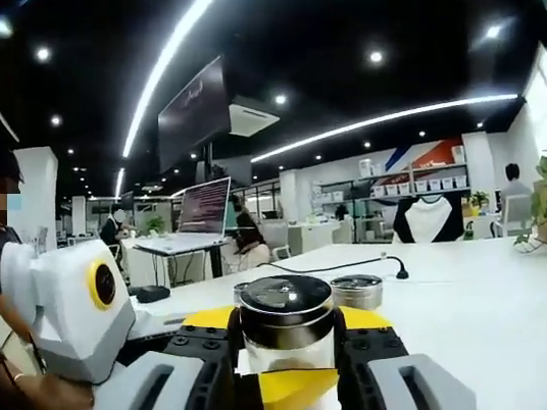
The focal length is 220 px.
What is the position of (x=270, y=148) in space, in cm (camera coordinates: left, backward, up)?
(7.1, -509.2, 136.9)

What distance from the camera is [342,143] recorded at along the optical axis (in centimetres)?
525.6

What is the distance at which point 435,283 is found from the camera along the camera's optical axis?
1.270ft

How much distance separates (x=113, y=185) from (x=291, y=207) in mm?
5402

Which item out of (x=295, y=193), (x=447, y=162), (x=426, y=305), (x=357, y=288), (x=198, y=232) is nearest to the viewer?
(x=357, y=288)

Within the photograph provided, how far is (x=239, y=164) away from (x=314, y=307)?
7.013 ft

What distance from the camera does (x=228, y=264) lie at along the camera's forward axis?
6.847ft

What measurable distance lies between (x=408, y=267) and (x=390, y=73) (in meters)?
3.115

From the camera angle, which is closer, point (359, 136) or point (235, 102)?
point (235, 102)

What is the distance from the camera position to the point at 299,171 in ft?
19.408

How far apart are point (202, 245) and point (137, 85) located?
281.7 cm

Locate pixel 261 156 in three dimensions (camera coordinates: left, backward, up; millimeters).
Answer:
(294, -5185, 1186)

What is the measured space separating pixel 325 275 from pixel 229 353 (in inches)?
24.02

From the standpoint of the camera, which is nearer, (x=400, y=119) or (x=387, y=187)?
(x=400, y=119)

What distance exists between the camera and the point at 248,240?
7.630 ft

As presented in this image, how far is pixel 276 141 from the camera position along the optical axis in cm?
486.4

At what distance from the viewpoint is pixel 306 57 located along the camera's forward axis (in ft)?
7.276

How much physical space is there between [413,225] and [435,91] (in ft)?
10.720

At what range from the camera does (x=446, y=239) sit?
2.737 ft

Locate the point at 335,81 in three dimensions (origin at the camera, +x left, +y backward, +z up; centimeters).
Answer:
(-88.0, -271.2, 184.5)

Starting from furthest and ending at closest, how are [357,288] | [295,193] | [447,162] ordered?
[295,193] → [447,162] → [357,288]

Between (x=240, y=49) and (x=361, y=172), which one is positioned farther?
(x=361, y=172)

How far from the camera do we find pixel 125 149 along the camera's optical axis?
3.611 meters
